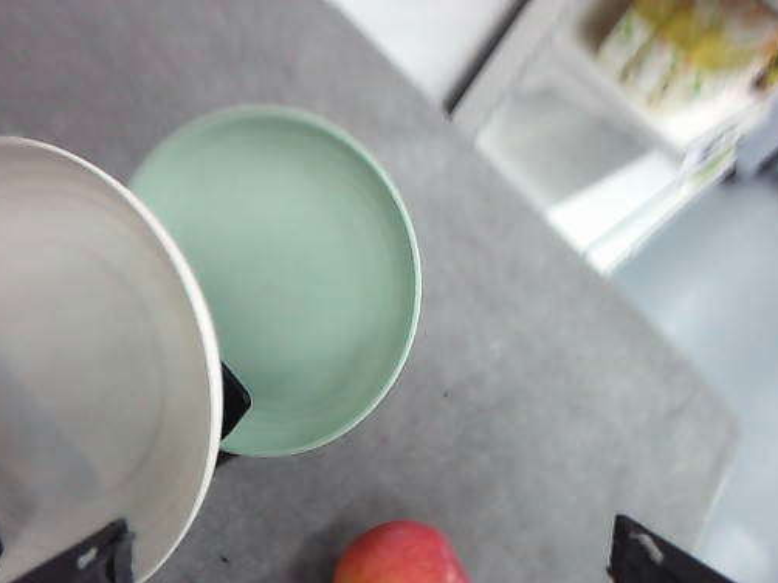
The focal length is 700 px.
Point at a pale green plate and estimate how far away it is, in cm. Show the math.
Position in the image: (289, 225)
Opposite edges: (236, 109), (350, 427)
Size in the image = sqrt((350 - 236)**2 + (427 - 109)**2) = 338 px
Actual size ~ 19.6 cm
Depth = focal length * actual size / size in the image = 700 * 19.6 / 338 = 40.6 cm
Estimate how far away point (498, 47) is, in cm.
152.5
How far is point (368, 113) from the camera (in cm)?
81.3
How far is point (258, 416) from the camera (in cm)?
43.3
